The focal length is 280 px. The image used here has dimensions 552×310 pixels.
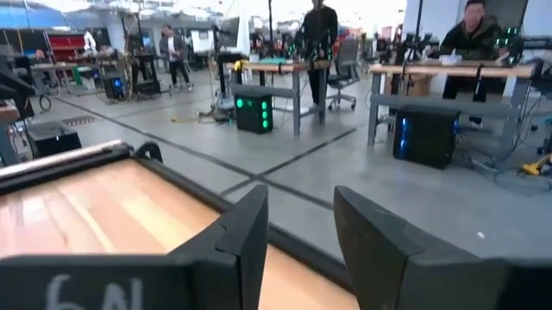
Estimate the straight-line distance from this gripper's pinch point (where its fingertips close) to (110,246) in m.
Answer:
0.387

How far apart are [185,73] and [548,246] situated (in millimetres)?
5323

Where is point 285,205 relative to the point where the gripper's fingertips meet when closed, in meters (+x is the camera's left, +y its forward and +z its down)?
(-0.075, 1.906, 0.354)

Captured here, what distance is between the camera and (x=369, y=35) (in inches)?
180.10

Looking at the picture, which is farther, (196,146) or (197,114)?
(197,114)

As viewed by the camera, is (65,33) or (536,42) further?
(65,33)

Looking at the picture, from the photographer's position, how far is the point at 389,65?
2.634 metres

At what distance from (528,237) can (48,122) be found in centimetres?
331.4

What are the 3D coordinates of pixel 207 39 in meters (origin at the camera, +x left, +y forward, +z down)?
(1.184, 4.952, -2.039)

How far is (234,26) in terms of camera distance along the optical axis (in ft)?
12.016

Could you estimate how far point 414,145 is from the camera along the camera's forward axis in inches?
99.53

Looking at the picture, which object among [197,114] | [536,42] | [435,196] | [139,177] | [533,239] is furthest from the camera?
[197,114]

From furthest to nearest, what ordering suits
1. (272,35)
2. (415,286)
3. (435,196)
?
(272,35), (435,196), (415,286)

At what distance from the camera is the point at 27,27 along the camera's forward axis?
182.53 inches

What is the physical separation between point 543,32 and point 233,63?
369.5 centimetres

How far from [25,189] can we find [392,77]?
3112 millimetres

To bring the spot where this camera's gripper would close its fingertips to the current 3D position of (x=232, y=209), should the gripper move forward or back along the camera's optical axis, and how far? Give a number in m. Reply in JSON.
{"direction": "back", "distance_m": 0.027}

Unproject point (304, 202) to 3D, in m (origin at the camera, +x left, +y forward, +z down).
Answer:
(-0.224, 2.027, 0.356)

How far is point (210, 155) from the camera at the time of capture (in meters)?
2.930

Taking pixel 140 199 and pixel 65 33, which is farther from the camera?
pixel 65 33

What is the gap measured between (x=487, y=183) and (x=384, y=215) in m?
2.651

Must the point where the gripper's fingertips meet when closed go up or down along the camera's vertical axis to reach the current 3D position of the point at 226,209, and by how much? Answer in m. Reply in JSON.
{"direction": "down", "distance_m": 0.070}

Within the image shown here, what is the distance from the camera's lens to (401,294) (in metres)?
0.061

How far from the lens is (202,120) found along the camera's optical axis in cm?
415.8

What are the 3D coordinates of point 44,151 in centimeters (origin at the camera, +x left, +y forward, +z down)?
(149.0, 179.5, -1.1)

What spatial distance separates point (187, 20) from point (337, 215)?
5674mm

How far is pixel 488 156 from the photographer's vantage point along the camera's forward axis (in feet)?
8.282
